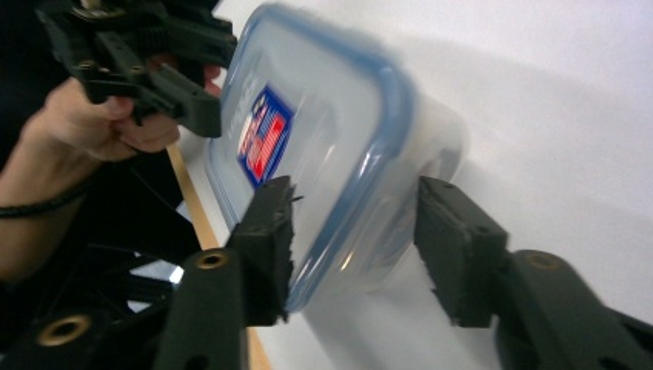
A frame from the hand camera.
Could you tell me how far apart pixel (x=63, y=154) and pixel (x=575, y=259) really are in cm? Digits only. 33.6
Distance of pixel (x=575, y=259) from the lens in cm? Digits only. 10.4
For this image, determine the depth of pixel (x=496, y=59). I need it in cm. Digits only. 14.8
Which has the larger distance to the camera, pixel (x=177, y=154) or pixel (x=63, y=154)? pixel (x=177, y=154)
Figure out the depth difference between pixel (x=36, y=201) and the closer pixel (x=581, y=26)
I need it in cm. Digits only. 15.6
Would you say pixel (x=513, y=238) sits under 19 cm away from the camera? yes
